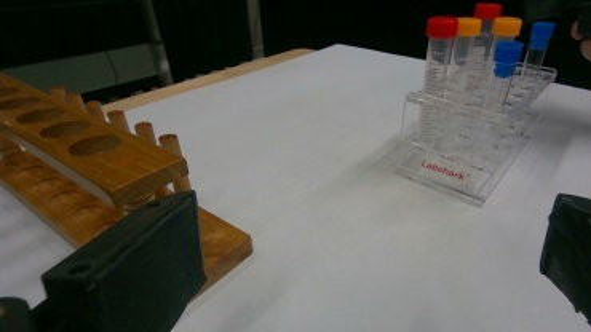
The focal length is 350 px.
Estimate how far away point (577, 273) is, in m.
0.08
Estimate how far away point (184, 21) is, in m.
2.14
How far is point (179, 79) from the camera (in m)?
2.26
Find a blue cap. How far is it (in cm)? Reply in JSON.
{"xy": [508, 48], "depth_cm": 21.8}
